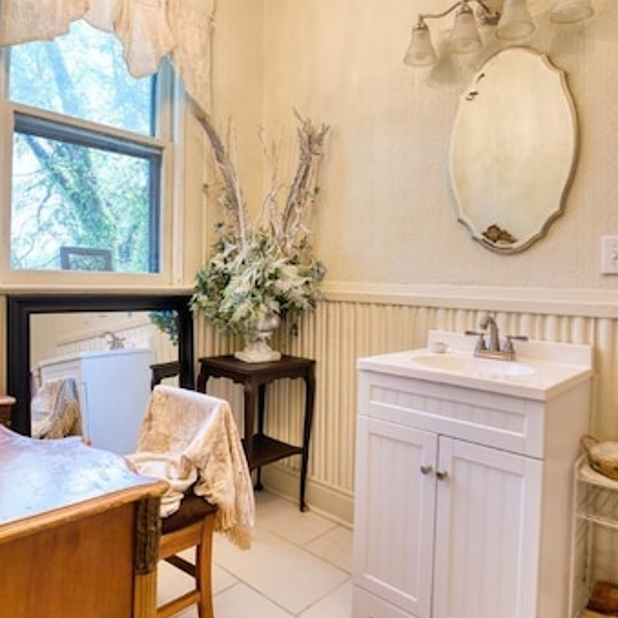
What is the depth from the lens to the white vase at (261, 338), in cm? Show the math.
Edge pixels: (267, 315), (267, 362)
Real size parallel to the image plane: about 24.5 cm
Size in the image = 362 - 315 = 47 px
Focal length: about 500 px
Distance from the camera = focal length * real size / size in the image = 500 * 24.5 / 47 = 260.6 cm
